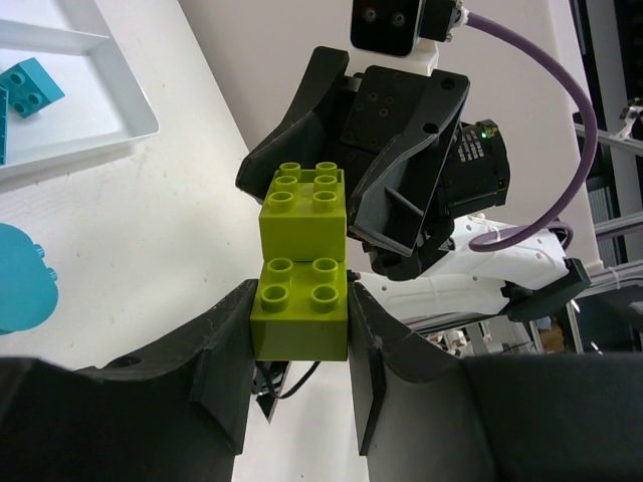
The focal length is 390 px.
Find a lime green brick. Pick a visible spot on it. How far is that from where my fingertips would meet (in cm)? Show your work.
Where the fingertips would meet: pixel (308, 289), depth: about 14.9 cm
Lime green brick: pixel (299, 310), depth: about 12.9 cm
Ahead = object depth - fingertip depth = 12.9 - 14.9 = -2.0 cm
Right of the fingertips: about -0.2 cm
Down from the fingertips: about 0.5 cm
Total distance = sqrt(ahead^2 + right^2 + down^2) = sqrt((-2.0)^2 + (-0.2)^2 + 0.5^2) = 2.1 cm
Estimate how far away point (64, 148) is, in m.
0.34
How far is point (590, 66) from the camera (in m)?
3.03
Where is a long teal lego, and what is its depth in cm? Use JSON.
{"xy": [32, 89], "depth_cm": 29.2}
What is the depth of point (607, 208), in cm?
325.0
